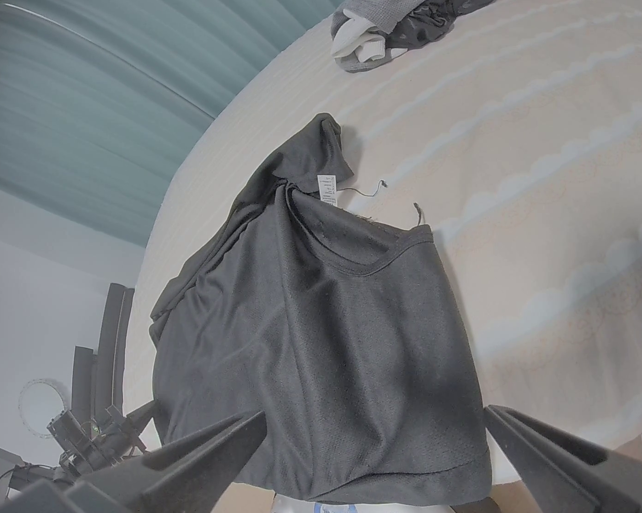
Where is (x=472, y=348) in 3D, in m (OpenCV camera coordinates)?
(0.083, 0.050, 0.108)

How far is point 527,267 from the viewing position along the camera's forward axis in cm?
10.3

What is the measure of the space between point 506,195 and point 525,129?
0.065 meters

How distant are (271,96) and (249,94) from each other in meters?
0.365

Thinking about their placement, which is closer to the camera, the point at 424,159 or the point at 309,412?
the point at 309,412

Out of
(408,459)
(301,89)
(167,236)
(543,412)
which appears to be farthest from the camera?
(167,236)

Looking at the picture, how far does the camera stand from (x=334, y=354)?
0.522 ft

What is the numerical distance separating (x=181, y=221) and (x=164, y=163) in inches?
56.14

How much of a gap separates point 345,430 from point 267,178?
0.831 feet

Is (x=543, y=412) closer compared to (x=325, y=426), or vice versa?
(x=543, y=412)

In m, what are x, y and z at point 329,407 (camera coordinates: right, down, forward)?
(0.003, 0.101, 0.142)

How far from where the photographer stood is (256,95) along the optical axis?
755 mm

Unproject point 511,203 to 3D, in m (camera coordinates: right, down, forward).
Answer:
(0.118, -0.039, 0.122)

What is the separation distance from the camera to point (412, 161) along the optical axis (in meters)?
0.189

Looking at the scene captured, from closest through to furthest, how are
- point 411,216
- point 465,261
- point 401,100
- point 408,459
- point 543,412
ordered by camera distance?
point 543,412, point 408,459, point 465,261, point 411,216, point 401,100

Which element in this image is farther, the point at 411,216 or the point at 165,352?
the point at 165,352

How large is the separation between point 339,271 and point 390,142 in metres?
0.135

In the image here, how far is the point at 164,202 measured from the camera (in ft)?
4.187

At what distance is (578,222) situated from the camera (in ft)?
0.291

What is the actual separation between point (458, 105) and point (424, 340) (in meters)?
0.209

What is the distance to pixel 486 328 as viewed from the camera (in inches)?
4.20

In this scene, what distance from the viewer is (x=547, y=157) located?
0.113m

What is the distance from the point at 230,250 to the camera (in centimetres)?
34.2
